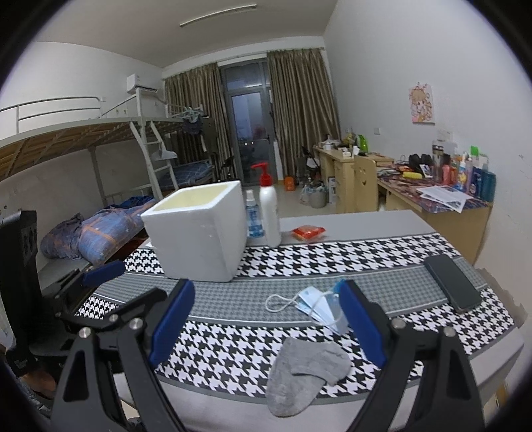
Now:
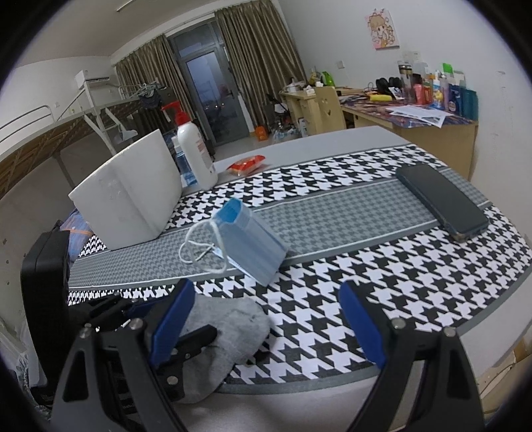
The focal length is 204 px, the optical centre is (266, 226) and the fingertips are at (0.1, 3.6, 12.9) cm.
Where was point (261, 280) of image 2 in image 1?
[336, 331]
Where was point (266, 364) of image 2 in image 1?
[344, 383]
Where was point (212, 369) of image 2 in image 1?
[307, 389]
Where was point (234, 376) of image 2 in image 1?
[322, 392]
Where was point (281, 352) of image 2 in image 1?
[353, 376]
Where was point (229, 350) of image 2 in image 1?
[325, 376]
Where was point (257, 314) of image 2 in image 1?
[342, 353]
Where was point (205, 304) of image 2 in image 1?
[301, 345]
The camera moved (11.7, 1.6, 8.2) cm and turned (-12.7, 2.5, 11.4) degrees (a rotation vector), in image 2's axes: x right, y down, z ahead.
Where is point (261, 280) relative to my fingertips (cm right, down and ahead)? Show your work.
Match in image 1: (336, 331)
Lens distortion: too large to triangulate
Estimated depth ≈ 18.8 cm
Right of the camera = (x - centre x) · depth / focal length = (261 - 266) · 18.8 / 204 = -0.5 cm
Down from the camera = (y - centre y) · depth / focal length = (280 - 226) · 18.8 / 204 = 5.0 cm
Offset = (right, down, depth) - fingertips = (-0.5, 5.0, 18.8) - (0.1, 3.6, 12.9) = (-0.6, 1.4, 5.9) cm
If I closed now, would that point be between the fingertips? no
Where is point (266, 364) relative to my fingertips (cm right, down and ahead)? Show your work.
Match in image 1: (344, 383)
Lens distortion: too large to triangulate
Estimated depth ≈ 13.4 cm
Right of the camera ≈ 0.0 cm
Down from the camera ≈ 10.8 cm
Offset = (right, down, depth) - fingertips = (0.0, 10.8, 13.4) - (0.1, 3.6, 12.9) = (-0.1, 7.2, 0.5) cm
If I closed now, would that point be between the fingertips? no
